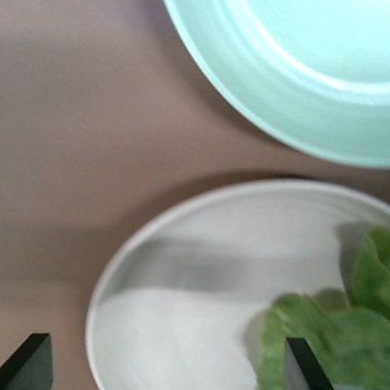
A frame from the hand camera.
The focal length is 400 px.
TCP to the green lettuce located at <374, 336> along tool axis	0.04 meters
the pale beige plate located at <190, 314> along-axis offset from the gripper tips	0.06 meters
L/R offset from the fingertips to the green lettuce located at <374, 336>	right 0.10 meters
